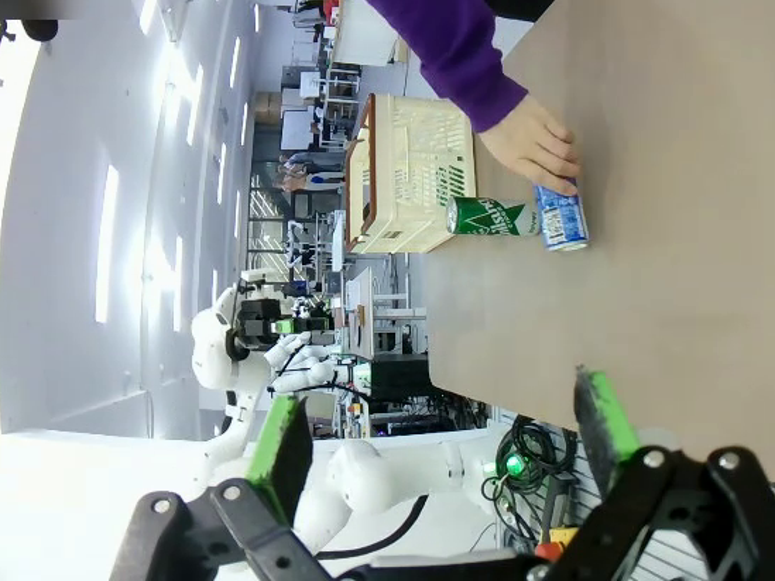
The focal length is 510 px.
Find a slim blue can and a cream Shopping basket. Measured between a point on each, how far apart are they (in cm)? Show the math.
Slim blue can: pixel (563, 219), depth: about 58.9 cm
Cream Shopping basket: pixel (407, 174), depth: about 90.7 cm
Gap in the image plane: about 23.3 cm
Depth gap = 90.7 - 58.9 = 31.8 cm
Distance = sqrt(gap in the image plane^2 + depth gap^2) = sqrt(23.3^2 + 31.8^2) = 39.4 cm
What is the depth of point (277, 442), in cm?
11.3
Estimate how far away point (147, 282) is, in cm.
317.5
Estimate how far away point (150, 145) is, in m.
3.210
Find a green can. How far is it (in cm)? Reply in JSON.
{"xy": [486, 216], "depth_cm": 69.7}
